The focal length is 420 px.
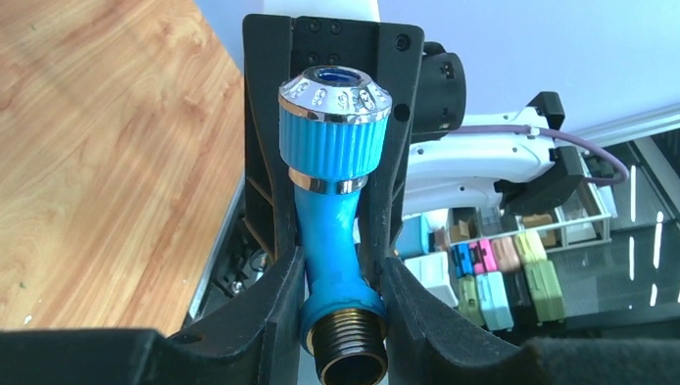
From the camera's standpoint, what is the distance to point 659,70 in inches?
26.87

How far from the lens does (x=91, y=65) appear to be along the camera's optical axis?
42.5 centimetres

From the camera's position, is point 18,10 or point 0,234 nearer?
point 0,234

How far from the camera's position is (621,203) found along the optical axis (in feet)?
13.85

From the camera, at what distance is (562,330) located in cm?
388.7

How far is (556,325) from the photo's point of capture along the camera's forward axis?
154.55 inches

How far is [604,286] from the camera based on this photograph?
3978 millimetres

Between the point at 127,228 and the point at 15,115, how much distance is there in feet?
0.44

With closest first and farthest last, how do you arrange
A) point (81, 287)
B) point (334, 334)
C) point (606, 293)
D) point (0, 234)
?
1. point (334, 334)
2. point (0, 234)
3. point (81, 287)
4. point (606, 293)

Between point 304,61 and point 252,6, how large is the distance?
1.808 feet

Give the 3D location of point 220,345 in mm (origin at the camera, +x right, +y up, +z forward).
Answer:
(-19, -25, 68)

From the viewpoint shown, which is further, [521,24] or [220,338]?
[521,24]

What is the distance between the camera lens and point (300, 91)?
0.14m

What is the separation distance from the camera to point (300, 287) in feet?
0.40

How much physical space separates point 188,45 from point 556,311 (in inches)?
162.29

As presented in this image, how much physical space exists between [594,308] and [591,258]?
519 millimetres

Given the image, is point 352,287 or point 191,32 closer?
point 352,287

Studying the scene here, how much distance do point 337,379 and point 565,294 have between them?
4.64 m

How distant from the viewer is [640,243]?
4.03m

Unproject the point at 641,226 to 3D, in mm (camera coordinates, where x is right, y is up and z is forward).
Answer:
(2980, -339, 4089)

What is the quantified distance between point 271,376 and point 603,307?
4.67m

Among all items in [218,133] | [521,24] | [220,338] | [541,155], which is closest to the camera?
[220,338]

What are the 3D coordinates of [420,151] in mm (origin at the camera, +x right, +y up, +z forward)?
(70, 36, 368)
